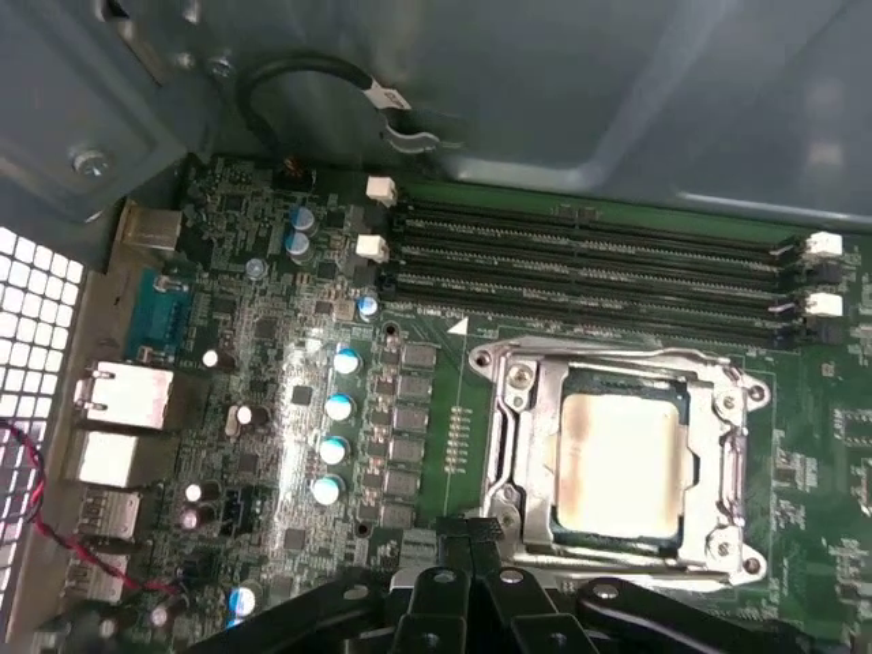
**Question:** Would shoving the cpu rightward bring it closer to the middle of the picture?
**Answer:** no

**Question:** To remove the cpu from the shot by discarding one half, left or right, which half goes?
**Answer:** right

